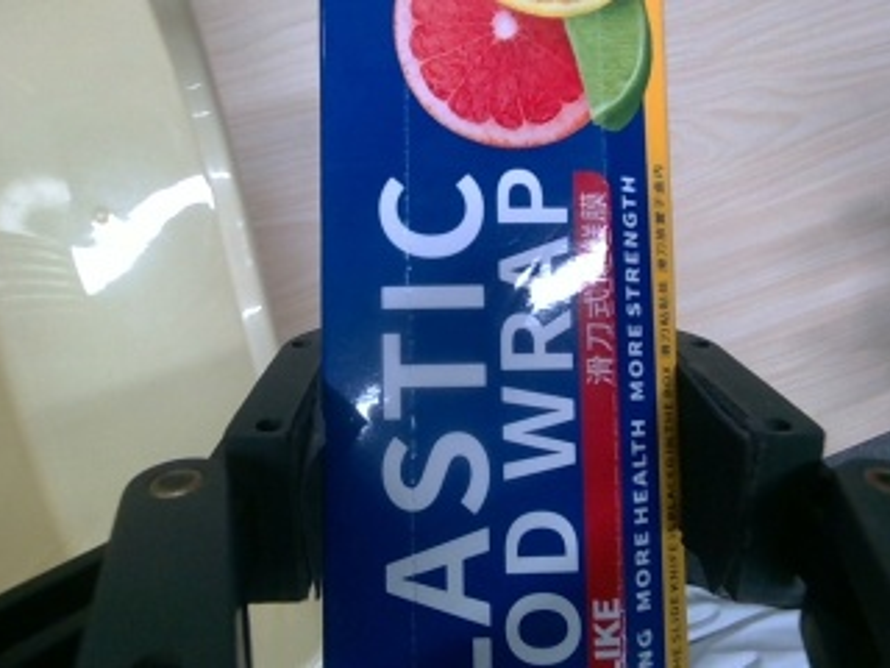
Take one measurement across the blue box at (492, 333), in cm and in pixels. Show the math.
True size: about 5.0 cm
Edges: (323, 335), (673, 332)
Size in the image = sqrt((673 - 323)^2 + (335 - 332)^2) = 350 px
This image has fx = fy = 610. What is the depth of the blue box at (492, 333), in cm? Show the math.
Depth = focal length * true size / size in the image = 610 * 5.0 / 350 = 8.7 cm
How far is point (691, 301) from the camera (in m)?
0.403
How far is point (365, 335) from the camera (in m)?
0.084
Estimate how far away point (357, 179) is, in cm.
8.6
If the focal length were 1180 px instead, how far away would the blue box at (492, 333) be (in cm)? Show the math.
Depth = focal length * true size / size in the image = 1180 * 5.0 / 350 = 16.9 cm
